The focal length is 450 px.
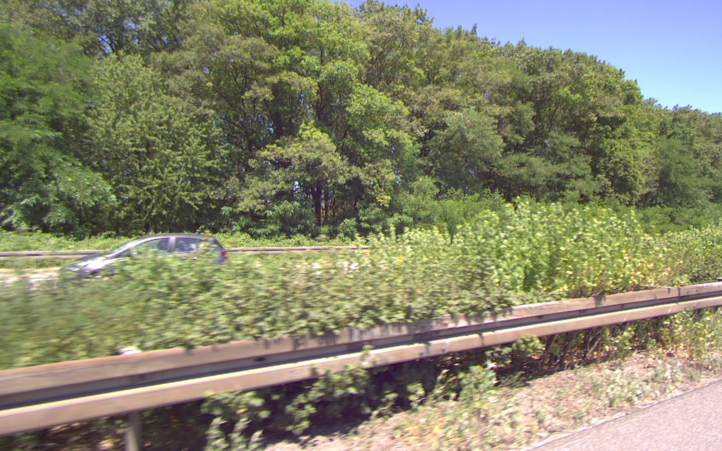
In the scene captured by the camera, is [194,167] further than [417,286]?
Yes

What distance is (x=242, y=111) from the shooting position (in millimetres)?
32682

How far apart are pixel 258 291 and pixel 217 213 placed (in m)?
30.2

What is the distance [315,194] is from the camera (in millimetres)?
36594

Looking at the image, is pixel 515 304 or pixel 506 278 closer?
pixel 515 304

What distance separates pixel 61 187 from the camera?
2152 cm

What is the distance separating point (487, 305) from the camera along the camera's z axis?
3.65 metres

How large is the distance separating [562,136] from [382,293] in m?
50.4

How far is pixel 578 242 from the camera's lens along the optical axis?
4603mm

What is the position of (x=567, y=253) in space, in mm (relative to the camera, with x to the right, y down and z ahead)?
(2076, 271, 4557)

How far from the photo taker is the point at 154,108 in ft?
81.6

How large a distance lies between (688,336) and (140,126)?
26395 millimetres

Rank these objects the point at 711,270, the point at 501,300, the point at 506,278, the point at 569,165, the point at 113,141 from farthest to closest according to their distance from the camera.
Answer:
the point at 569,165, the point at 113,141, the point at 711,270, the point at 506,278, the point at 501,300

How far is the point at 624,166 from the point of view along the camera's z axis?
5117cm

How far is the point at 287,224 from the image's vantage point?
29.4 m

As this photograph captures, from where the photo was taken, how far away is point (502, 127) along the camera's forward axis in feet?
144

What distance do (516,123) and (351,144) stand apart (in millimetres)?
24009

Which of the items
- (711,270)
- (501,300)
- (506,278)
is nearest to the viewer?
(501,300)

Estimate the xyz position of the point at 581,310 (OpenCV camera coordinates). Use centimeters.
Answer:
(219, 81, 453)

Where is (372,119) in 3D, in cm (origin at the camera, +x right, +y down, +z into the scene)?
(88, -766, 3323)

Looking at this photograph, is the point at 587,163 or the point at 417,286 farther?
the point at 587,163

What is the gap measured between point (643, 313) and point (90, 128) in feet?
89.3

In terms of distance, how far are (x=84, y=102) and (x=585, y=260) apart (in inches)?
1087
